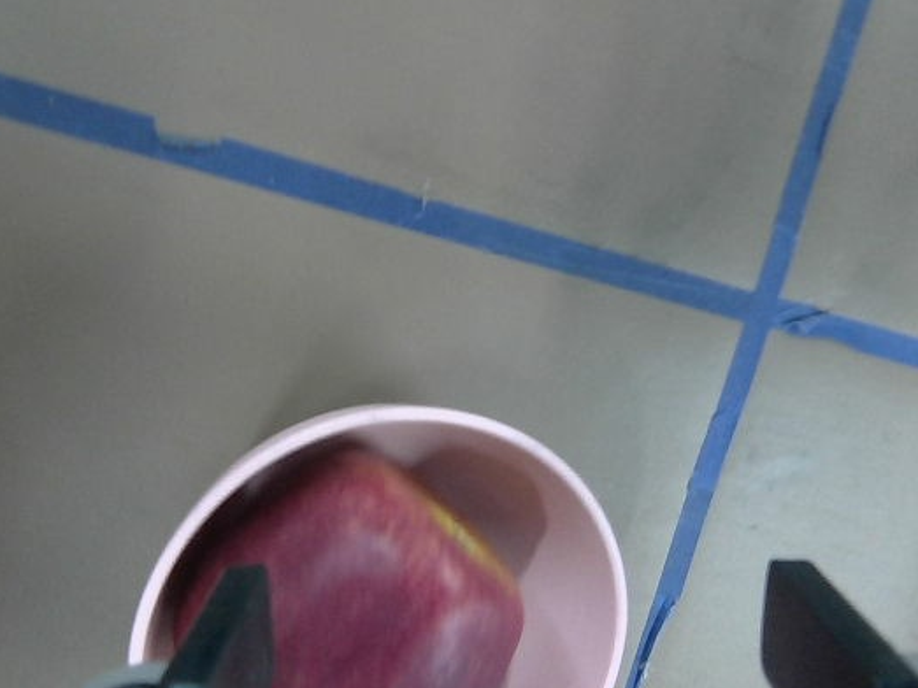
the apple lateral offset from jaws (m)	0.027 to the left
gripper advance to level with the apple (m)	0.037
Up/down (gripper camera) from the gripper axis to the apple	down
